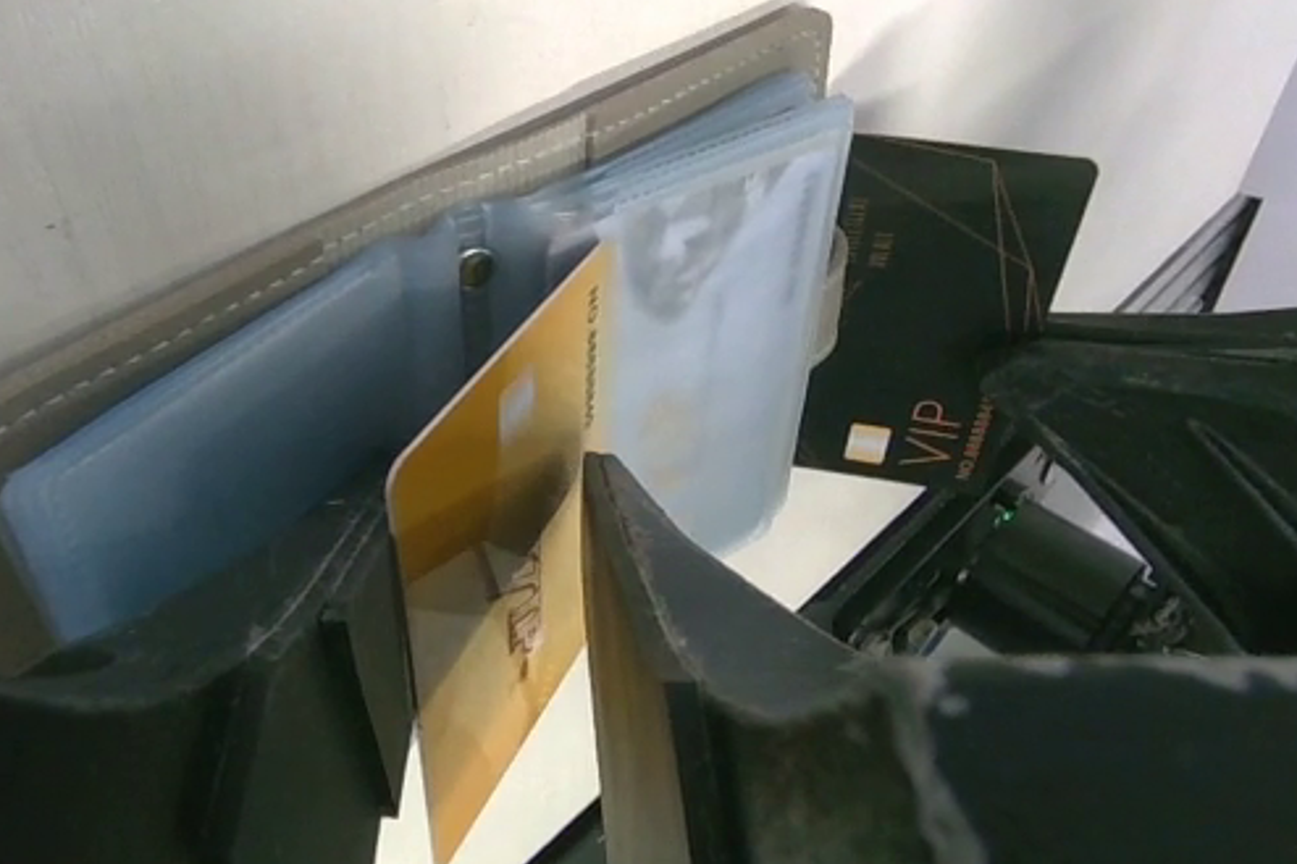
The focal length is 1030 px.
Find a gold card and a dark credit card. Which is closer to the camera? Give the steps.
Gold card: at (484, 492), depth ≈ 13.2 cm
Dark credit card: at (964, 229), depth ≈ 19.0 cm
Depths: 13.2 < 19.0
Answer: gold card
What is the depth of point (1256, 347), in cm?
18.9
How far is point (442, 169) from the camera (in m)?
0.131
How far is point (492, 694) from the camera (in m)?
0.155
